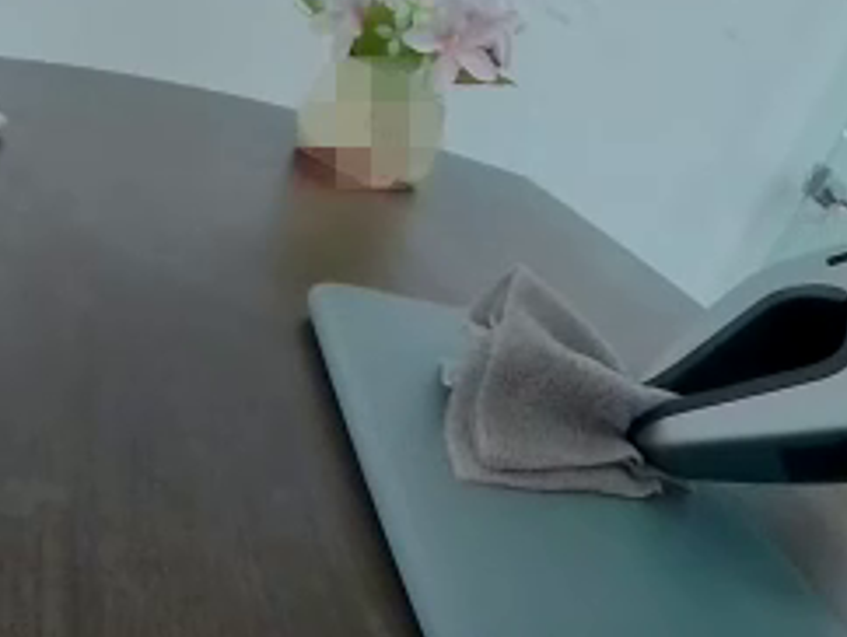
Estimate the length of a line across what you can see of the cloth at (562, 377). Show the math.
True size ≈ 6.5 cm
Endpoints: (548, 490), (571, 309)
Size in pixels = sqrt((571 - 548)^2 + (490 - 309)^2) = 182 px
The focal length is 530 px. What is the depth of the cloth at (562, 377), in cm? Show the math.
Depth = focal length * true size / size in pixels = 530 * 6.5 / 182 = 18.9 cm
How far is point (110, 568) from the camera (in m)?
0.11
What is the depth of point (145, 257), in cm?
21.2
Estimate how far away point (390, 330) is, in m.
0.21
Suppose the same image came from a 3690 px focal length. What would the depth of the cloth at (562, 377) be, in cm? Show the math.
Depth = focal length * true size / size in pixels = 3690 * 6.5 / 182 = 131.8 cm
